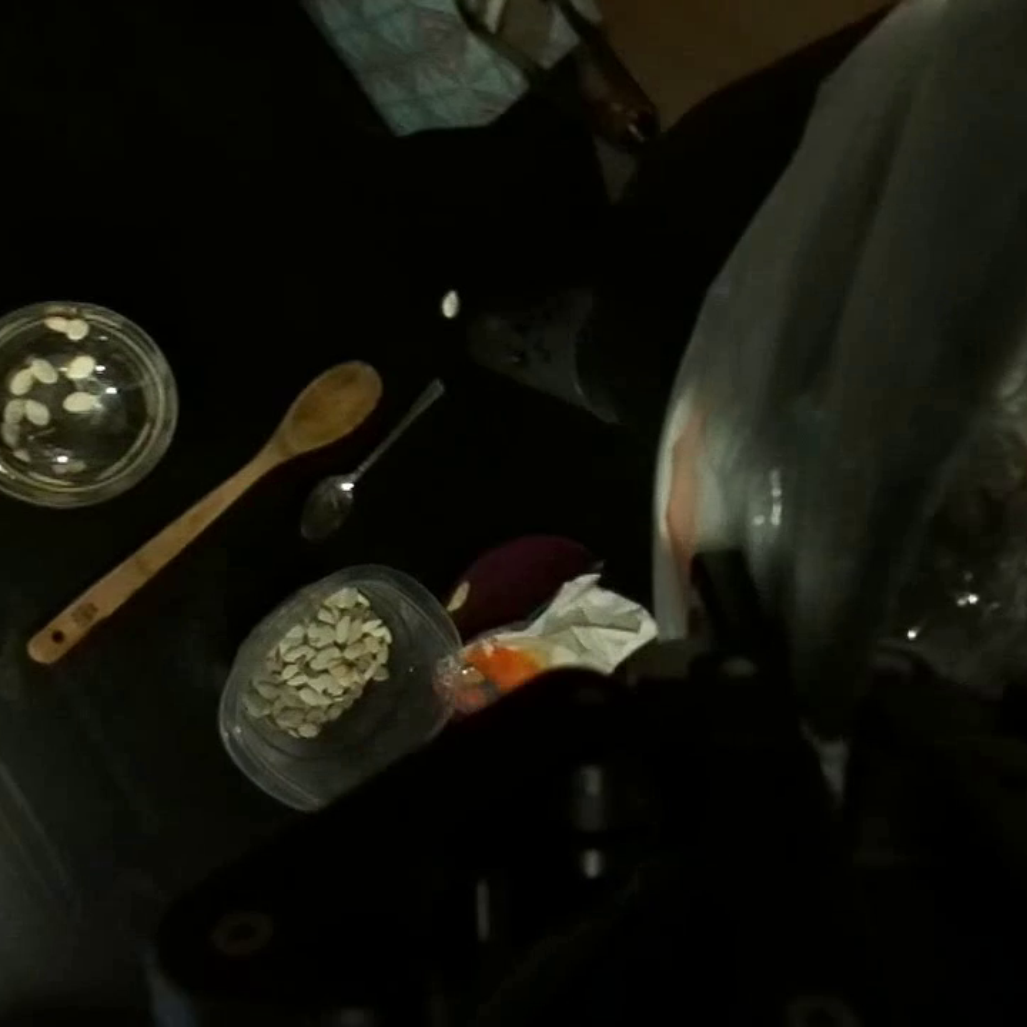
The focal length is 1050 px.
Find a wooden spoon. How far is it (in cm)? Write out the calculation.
Position in the image: (334, 404)
Edges: (27, 643), (376, 372)
Size in pixels = sqrt((376 - 27)^2 + (643 - 372)^2) = 442 px
True size ≈ 30.8 cm
Distance = focal length * true size / size in pixels = 1050 * 30.8 / 442 = 73.2 cm
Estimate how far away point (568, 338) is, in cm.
68.1
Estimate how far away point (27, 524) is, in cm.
68.8
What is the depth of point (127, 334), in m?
0.677
